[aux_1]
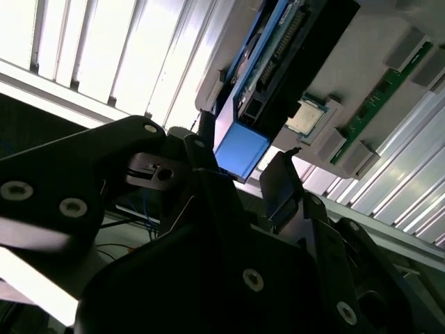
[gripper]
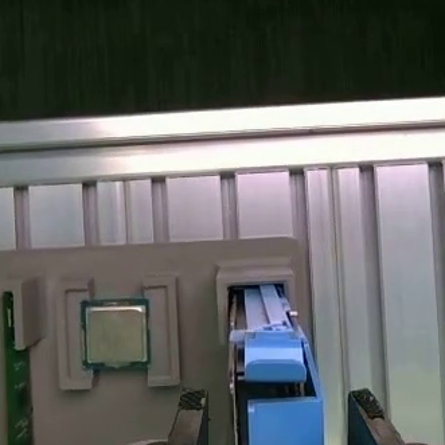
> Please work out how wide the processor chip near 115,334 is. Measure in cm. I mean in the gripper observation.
About 3.5 cm, judging by the image.
